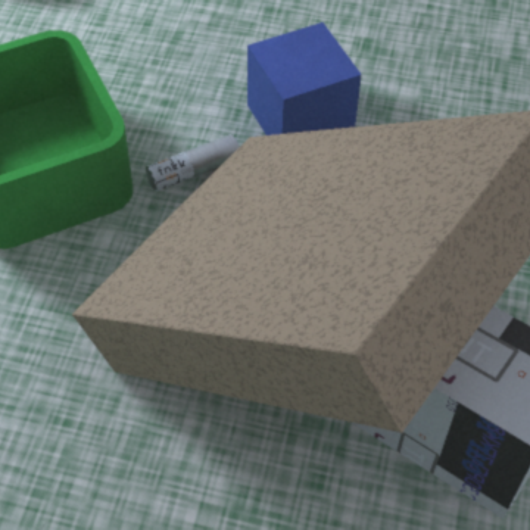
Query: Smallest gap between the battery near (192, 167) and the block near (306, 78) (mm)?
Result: 20
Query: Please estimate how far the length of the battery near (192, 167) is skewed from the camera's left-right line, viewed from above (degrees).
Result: 28
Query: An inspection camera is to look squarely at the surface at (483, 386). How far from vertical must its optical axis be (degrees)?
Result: 0
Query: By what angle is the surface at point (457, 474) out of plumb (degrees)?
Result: 0
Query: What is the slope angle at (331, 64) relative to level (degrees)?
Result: 0
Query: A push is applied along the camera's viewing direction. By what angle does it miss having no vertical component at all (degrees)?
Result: 54
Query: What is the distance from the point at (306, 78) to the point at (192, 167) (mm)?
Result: 75
